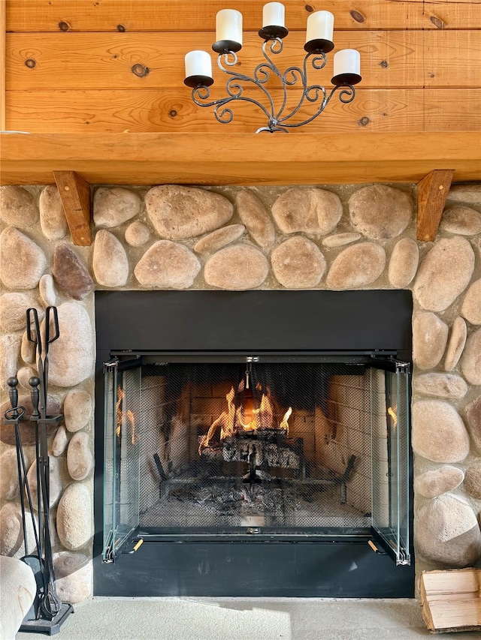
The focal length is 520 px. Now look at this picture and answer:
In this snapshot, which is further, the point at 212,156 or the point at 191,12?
the point at 191,12

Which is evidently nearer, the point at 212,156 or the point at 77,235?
the point at 212,156

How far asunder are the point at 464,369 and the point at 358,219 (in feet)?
2.07

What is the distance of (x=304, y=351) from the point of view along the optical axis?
1.86 meters

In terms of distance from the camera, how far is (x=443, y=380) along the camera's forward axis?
5.90 ft

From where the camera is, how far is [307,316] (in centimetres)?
185

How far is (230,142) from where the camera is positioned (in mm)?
1498

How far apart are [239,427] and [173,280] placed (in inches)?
24.4

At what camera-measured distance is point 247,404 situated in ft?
6.47

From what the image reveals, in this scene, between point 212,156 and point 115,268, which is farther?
point 115,268

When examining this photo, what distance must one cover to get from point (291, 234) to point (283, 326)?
0.33 metres

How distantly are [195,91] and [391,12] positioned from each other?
772 millimetres

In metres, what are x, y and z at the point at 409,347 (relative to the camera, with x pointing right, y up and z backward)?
(0.59, -0.10, -1.85)

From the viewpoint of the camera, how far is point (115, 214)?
5.95 ft

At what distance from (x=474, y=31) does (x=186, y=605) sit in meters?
2.26

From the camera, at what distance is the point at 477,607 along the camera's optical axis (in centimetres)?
167

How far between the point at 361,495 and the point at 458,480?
35 centimetres

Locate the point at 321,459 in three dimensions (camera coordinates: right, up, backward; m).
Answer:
(0.31, -0.53, -2.00)

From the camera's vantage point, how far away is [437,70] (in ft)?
6.13

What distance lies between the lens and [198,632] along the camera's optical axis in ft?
5.45

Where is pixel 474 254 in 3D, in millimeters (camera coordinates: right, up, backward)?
(805, 225, -1801)
